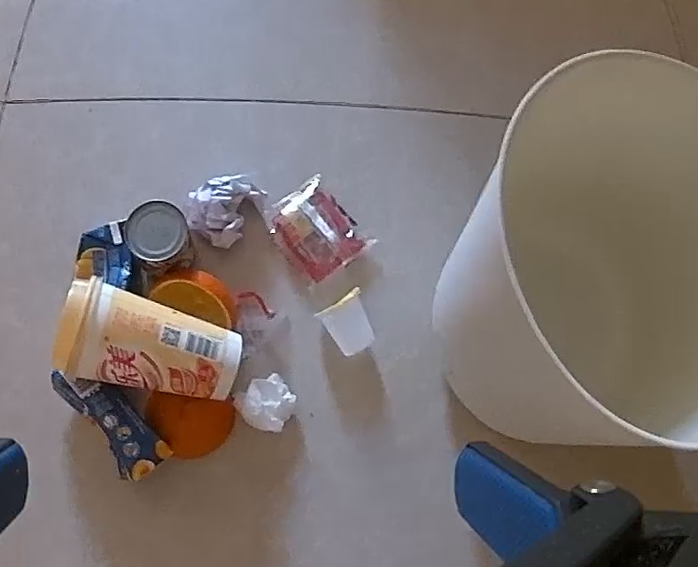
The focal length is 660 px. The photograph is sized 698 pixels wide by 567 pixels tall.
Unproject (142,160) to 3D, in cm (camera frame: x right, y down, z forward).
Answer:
(-19.1, -11.6, 58.5)

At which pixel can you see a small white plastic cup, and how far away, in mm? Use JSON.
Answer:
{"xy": [350, 324], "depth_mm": 542}

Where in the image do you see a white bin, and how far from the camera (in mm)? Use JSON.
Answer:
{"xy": [640, 262], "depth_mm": 525}

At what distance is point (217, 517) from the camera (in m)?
0.506

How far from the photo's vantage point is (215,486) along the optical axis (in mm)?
513

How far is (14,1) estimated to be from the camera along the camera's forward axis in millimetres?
624

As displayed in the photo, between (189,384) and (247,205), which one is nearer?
(189,384)

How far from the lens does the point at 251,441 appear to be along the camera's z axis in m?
0.526

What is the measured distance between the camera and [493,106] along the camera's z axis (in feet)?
2.089

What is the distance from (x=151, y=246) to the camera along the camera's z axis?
1.579 feet

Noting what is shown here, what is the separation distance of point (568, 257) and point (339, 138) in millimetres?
237

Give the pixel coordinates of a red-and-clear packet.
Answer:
[321, 236]

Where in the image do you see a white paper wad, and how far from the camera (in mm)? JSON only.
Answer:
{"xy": [268, 400], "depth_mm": 515}

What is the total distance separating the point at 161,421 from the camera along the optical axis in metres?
0.495

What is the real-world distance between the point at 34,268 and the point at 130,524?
0.805ft

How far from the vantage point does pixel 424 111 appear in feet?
2.060

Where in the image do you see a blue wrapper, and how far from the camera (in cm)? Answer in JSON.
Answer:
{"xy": [113, 426], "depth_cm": 46.6}

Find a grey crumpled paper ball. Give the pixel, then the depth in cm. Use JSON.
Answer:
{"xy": [221, 209], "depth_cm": 55.1}

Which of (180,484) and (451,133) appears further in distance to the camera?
(451,133)

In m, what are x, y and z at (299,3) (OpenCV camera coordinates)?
(-0.045, -0.296, 0.651)

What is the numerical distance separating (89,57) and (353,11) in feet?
0.922

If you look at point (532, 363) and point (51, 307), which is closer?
point (532, 363)

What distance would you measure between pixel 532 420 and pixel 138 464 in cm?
28.9
